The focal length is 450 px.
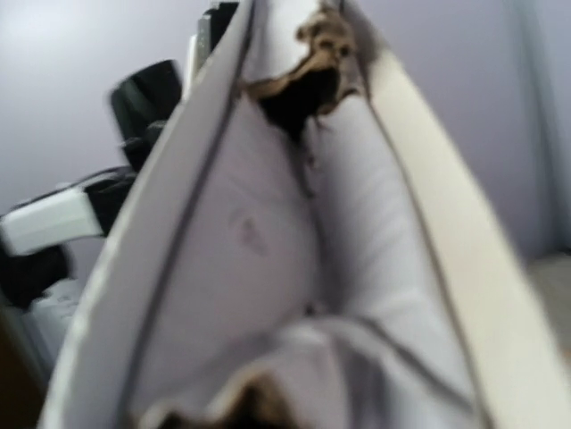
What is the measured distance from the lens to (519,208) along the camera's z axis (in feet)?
2.75

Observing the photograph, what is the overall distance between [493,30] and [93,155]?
730 mm

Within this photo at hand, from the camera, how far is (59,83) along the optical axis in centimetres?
68.5

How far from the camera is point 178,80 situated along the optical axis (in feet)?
1.25

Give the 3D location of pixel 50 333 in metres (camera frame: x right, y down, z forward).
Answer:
(-0.312, 0.161, 0.565)

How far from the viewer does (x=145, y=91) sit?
36.0 centimetres

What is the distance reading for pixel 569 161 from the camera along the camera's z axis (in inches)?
29.70

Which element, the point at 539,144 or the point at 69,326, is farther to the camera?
the point at 539,144

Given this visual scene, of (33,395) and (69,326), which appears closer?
(69,326)

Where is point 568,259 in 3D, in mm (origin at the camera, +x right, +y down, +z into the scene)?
(552, 86, 784)

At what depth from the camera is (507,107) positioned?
0.78 metres

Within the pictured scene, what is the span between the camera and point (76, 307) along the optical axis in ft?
1.84

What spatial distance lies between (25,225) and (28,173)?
0.912 feet

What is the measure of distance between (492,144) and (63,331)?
2.540ft

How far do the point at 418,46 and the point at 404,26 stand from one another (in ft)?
0.14

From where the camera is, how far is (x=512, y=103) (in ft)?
2.55

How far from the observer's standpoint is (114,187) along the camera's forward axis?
0.40 m

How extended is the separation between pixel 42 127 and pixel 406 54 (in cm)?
62.2

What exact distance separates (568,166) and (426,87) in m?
0.31

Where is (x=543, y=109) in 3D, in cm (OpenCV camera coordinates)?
(49.3, -19.7, 77.2)
